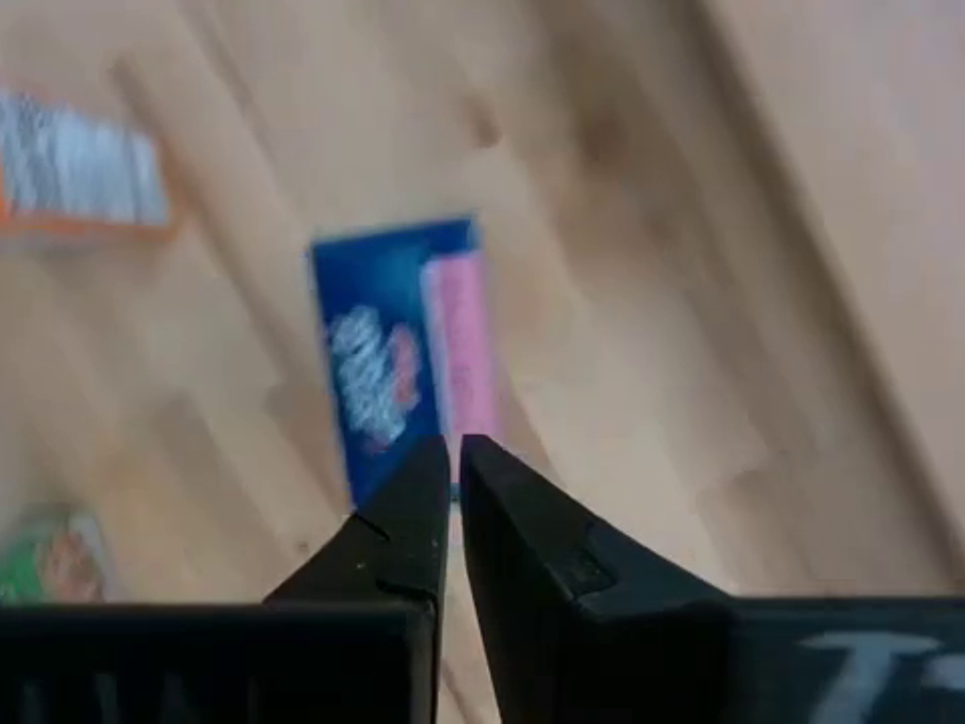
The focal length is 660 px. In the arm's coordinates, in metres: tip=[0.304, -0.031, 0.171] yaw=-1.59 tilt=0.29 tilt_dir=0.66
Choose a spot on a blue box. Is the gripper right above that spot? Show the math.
Blue box: pixel (397, 352)
Going straight down, the gripper lands at: (481, 406)
Gap right in the picture ≈ -0.020 m
Gap up in the picture ≈ 0.014 m
Picture right, in the arm's axes = (cos(yaw), sin(yaw)) = (cos(-1.59), sin(-1.59)) = (-0.019, -1.000)
Picture up, in the arm's axes = (-sin(yaw), cos(yaw)) = (1.000, -0.019)
Move = gap right × picture right + gap up × picture up = -0.020 × (-0.019, -1.000) + 0.014 × (1.000, -0.019) = (0.014, 0.020) m
Target = tip + move = (0.304, -0.031) + (0.014, 0.020) = (0.318, -0.011) m
Length of the move = √(0.014² + 0.020²) = 0.024 m
Lined up (within 0.02 m)? 0.024 ≥ 0.02, so no
